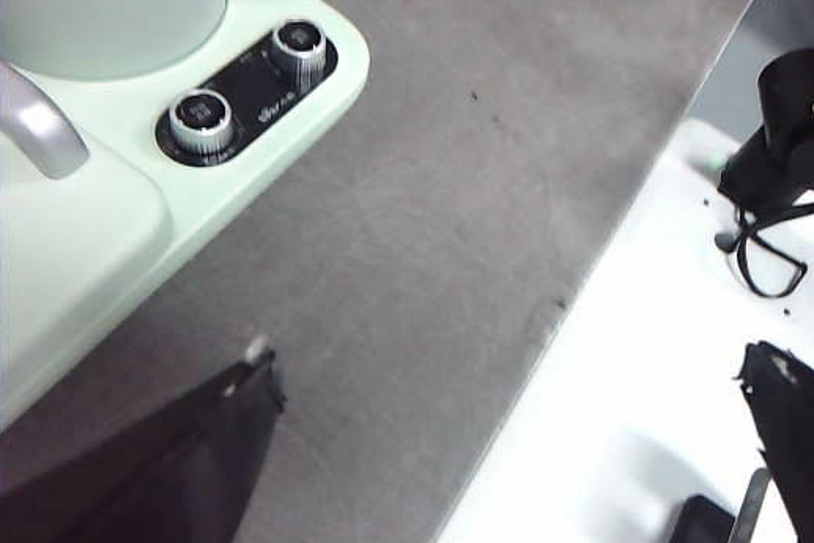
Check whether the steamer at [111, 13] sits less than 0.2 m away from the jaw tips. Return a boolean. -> False
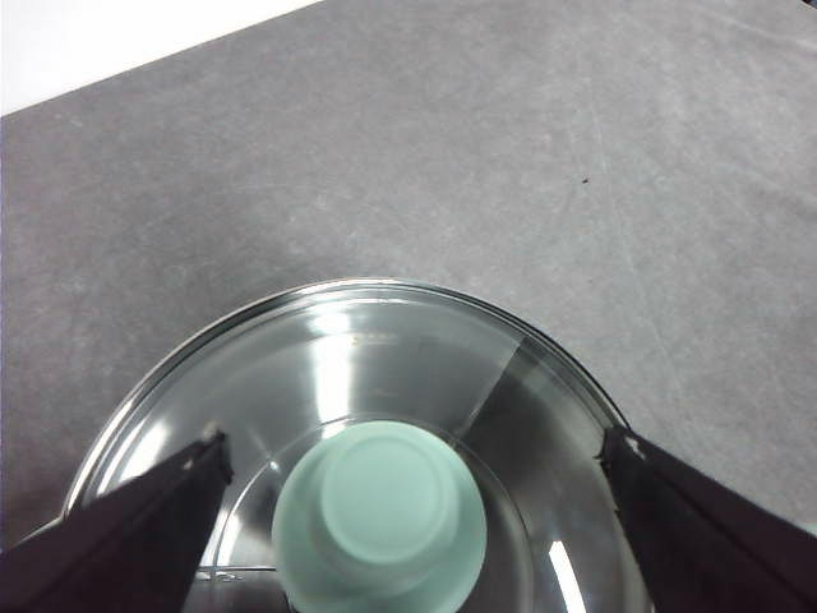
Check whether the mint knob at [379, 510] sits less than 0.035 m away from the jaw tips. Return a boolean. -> True
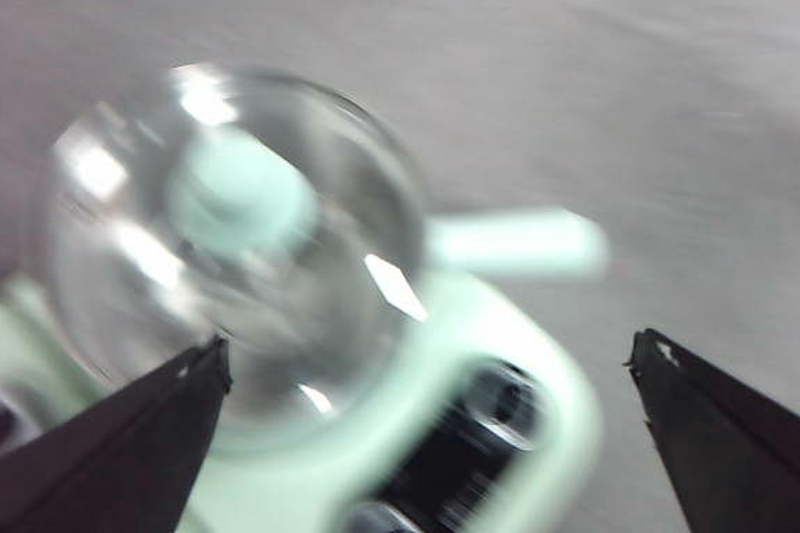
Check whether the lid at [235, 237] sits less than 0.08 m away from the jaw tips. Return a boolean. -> False
